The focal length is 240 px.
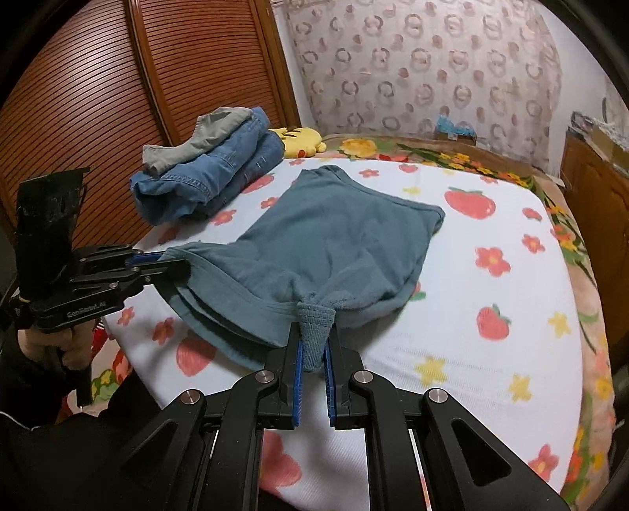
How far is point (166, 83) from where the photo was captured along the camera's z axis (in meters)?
0.59

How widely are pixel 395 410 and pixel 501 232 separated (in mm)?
302

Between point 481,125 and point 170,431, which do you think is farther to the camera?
point 481,125

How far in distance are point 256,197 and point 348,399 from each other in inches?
15.69

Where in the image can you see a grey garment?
(205,138)

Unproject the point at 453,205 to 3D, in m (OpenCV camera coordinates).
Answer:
(0.197, -0.090, 0.303)

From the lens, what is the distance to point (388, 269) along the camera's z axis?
8.78 inches

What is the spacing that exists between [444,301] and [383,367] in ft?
0.29

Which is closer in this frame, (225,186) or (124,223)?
(225,186)

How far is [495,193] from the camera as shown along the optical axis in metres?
0.30

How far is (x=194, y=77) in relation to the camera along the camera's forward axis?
0.68 metres

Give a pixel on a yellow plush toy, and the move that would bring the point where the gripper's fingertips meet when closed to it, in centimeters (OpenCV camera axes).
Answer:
(301, 140), offset (-6.9, -69.1, 100.0)

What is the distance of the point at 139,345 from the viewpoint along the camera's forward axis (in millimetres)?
239

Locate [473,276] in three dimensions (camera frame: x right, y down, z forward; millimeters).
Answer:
(167, 8, 221)

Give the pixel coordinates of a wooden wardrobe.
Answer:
(98, 98)

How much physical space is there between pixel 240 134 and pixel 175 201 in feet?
0.57

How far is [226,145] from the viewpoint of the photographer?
381 mm

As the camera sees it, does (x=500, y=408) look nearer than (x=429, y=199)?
Yes

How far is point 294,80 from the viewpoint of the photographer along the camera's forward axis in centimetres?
174.4

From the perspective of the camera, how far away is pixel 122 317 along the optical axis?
0.28 m
